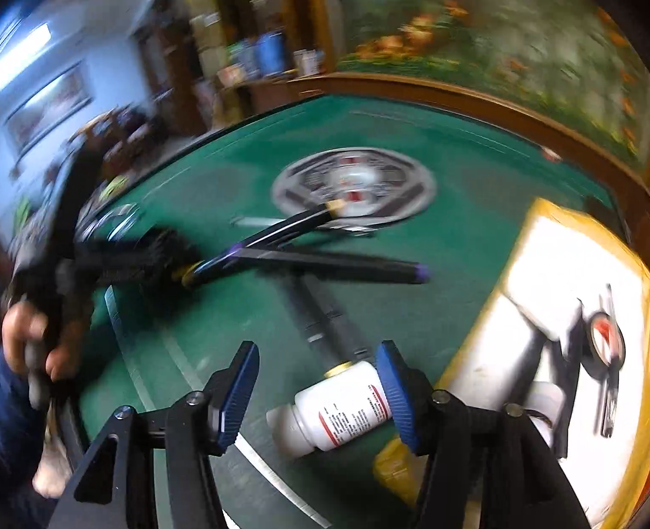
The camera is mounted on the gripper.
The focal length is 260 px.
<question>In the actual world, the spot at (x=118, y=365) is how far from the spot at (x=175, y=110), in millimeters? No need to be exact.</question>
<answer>About 4175 millimetres apart.</answer>
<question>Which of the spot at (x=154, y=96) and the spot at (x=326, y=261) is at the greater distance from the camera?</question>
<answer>Looks like the spot at (x=154, y=96).</answer>
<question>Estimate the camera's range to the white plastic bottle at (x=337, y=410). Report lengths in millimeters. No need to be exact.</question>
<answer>Somewhere near 106 millimetres.</answer>
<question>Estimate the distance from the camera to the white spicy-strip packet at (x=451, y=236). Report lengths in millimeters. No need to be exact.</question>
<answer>No white spicy-strip packet in view, so I can't say.</answer>
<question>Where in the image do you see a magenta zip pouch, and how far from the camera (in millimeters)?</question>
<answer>I don't see the magenta zip pouch anywhere in the frame.</answer>
